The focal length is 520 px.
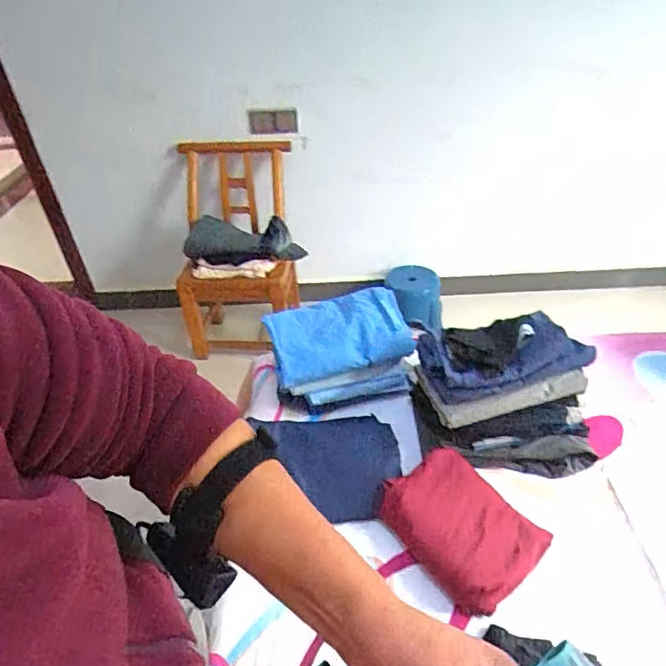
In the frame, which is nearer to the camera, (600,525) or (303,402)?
(600,525)

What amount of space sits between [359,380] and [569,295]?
4.345 feet

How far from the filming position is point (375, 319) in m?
1.066

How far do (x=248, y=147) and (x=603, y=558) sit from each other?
141.0 centimetres

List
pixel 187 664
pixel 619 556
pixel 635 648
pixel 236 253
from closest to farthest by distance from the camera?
pixel 187 664 < pixel 635 648 < pixel 619 556 < pixel 236 253

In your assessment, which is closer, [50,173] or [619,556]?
[619,556]

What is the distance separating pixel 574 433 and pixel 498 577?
0.301m

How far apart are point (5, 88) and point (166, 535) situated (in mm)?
1939

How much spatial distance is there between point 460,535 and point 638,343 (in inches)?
26.60

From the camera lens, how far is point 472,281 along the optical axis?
2.075 m

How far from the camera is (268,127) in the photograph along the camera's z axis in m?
1.795

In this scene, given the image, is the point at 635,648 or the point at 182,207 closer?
the point at 635,648

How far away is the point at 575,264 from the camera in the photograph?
7.508 feet

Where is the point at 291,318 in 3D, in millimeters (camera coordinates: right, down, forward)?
(-85, -30, 1084)

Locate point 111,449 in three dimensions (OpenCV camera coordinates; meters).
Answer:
(-0.147, 0.077, 0.347)

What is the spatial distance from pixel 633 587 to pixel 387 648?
619 mm

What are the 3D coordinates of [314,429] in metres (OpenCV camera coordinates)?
(-0.036, 0.185, 0.997)

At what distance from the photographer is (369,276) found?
2.052 meters

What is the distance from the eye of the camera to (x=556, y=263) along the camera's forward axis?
2.321 meters

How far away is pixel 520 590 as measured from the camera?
29.67 inches

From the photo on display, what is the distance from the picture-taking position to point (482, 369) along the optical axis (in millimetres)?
877

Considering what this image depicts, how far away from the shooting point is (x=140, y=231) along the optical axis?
1.858 meters

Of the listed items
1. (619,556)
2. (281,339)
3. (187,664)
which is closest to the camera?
(187,664)
